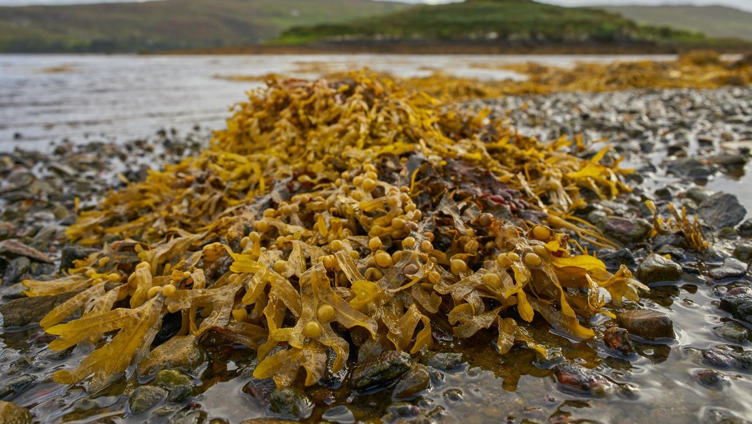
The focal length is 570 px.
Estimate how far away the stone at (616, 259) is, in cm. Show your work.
Opposite edges: (599, 259), (631, 252)
Actual size ~ 3.3 cm
Apparent size = sqrt((631 - 599)**2 + (259 - 252)**2) = 33 px
Distance = focal length * actual size / apparent size = 570 * 3.3 / 33 = 57.0 cm
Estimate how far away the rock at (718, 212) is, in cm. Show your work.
Opposite edges: (696, 210), (746, 210)
Actual size ~ 5.9 cm
Apparent size = 746 - 696 = 50 px
Distance = focal length * actual size / apparent size = 570 * 5.9 / 50 = 67.3 cm
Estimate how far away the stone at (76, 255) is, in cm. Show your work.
Opposite edges: (61, 269), (93, 247)
Actual size ~ 4.5 cm
Apparent size = sqrt((93 - 61)**2 + (269 - 247)**2) = 39 px
Distance = focal length * actual size / apparent size = 570 * 4.5 / 39 = 65.8 cm
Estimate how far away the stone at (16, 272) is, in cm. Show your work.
Opposite edges: (28, 258), (2, 283)
Actual size ~ 4.1 cm
Apparent size = sqrt((28 - 2)**2 + (283 - 258)**2) = 36 px
Distance = focal length * actual size / apparent size = 570 * 4.1 / 36 = 64.9 cm
